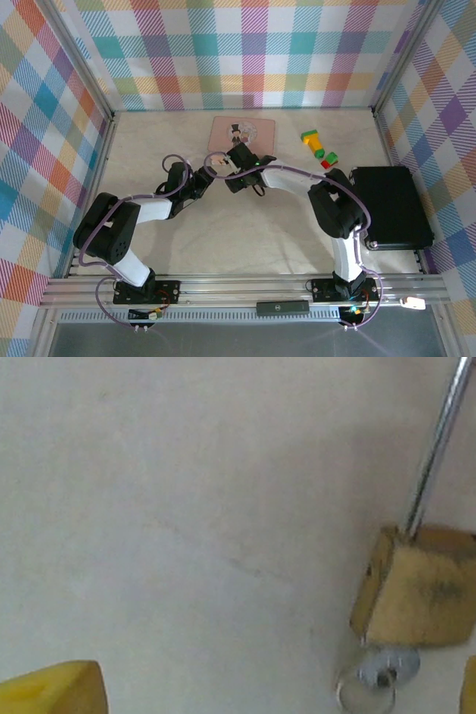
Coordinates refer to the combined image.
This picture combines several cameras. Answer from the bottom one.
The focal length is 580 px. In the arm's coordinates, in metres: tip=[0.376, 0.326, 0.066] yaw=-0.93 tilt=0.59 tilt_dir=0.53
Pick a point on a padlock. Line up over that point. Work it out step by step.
Padlock: at (428, 587)
Spot straight below the gripper: (268, 642)
Error right in the picture: about 0.034 m
Error up in the picture: about 0.014 m
Picture right, in the arm's axes = (cos(yaw), sin(yaw)) = (cos(-0.93), sin(-0.93)) = (0.598, -0.802)
Picture up, in the arm's axes = (-sin(yaw), cos(yaw)) = (0.802, 0.598)
Move = error right * picture right + error up * picture up = 0.034 * (0.598, -0.802) + 0.014 * (0.802, 0.598) = (0.032, -0.019) m
Target = tip + move = (0.376, 0.326) + (0.032, -0.019) = (0.408, 0.307) m
Distance to move = sqrt(0.032^2 + (-0.019)^2) = 0.037 m
Lined up already (within 0.02 m)? 0.037 >= 0.02, so no
